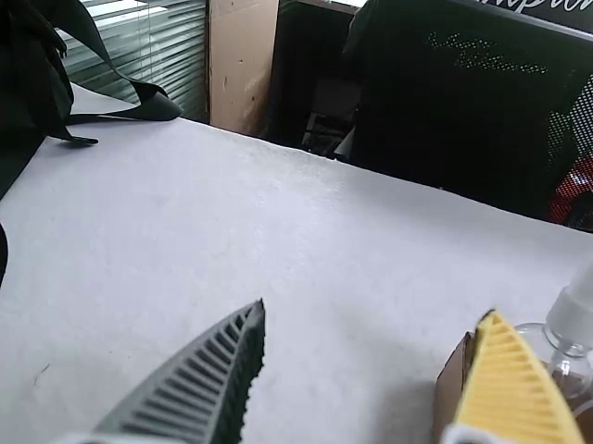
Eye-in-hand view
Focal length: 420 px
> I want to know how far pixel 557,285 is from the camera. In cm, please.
37.8 cm
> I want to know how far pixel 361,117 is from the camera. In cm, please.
64.5 cm
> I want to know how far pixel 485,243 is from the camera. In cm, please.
41.1 cm
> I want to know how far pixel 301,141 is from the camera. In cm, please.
191.4 cm
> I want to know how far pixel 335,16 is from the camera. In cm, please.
162.4 cm
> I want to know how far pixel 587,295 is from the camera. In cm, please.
17.1 cm
